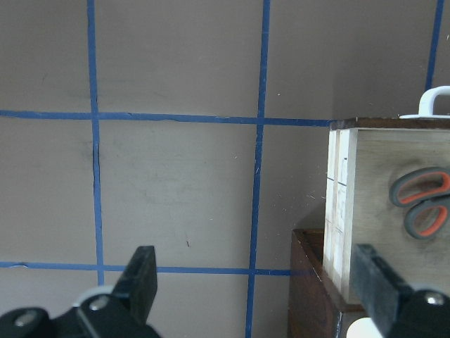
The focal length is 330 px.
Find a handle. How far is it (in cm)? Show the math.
Location: (424, 174)
Opposite edges: (415, 170), (424, 200)
Size in pixels = sqrt((424 - 415)^2 + (200 - 170)^2) = 31 px
Actual size ≈ 3.5 cm
Distance from the camera = focal length * actual size / size in pixels = 330 * 3.5 / 31 = 37.3 cm
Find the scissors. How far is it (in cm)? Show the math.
Location: (424, 188)
Opposite edges: (419, 170), (419, 239)
Size in pixels = 239 - 170 = 69 px
Actual size ≈ 8.0 cm
Distance from the camera = focal length * actual size / size in pixels = 330 * 8.0 / 69 = 38.3 cm
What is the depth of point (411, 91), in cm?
47.3
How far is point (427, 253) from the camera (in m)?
0.383
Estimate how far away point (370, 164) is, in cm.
37.2
